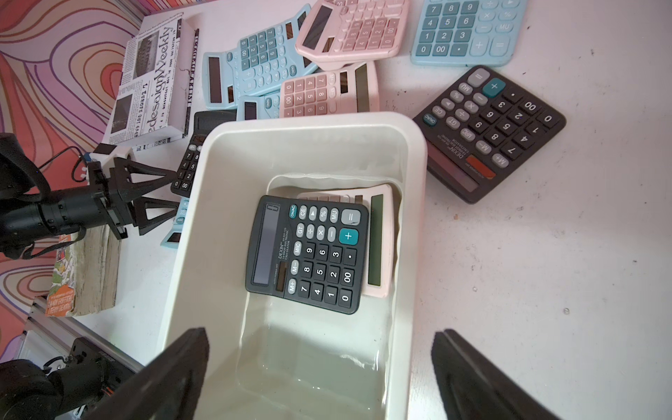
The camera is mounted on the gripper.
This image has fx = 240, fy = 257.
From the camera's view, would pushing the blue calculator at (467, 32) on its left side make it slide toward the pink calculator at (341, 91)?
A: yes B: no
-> B
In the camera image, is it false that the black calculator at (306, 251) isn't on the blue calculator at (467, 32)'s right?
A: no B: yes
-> A
